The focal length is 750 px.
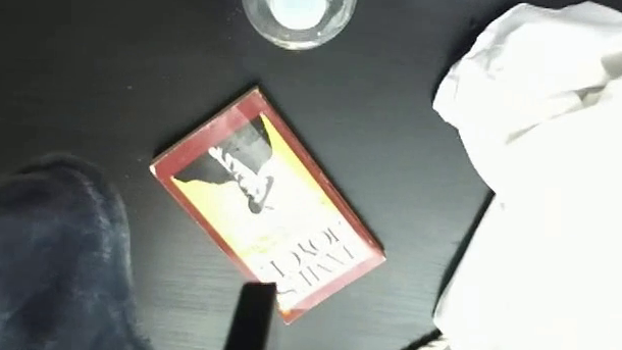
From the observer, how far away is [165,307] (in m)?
0.69

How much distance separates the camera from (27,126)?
618 mm

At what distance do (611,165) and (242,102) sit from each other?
0.961 feet

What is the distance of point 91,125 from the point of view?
617 millimetres

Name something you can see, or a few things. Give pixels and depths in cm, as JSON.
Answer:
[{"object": "dark shelf", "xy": [15, 45], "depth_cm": 59.4}, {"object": "red-edged book", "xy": [270, 209], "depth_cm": 63.8}]

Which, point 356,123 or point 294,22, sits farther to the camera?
point 356,123

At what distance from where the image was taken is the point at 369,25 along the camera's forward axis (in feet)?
1.93

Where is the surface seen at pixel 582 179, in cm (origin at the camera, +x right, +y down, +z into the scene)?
(21.5, 0.3, 58.6)

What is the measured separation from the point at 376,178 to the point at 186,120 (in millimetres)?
166

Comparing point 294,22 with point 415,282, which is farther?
point 415,282

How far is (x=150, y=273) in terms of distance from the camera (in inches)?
26.53

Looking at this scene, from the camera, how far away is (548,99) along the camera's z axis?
56.9 centimetres

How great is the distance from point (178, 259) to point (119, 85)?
0.533ft

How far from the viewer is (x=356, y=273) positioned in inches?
26.22

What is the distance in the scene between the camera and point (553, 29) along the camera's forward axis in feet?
1.83

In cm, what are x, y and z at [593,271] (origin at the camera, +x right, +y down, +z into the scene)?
(24.6, 8.4, 63.6)

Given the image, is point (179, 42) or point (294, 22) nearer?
point (294, 22)

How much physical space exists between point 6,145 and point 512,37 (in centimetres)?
41.1
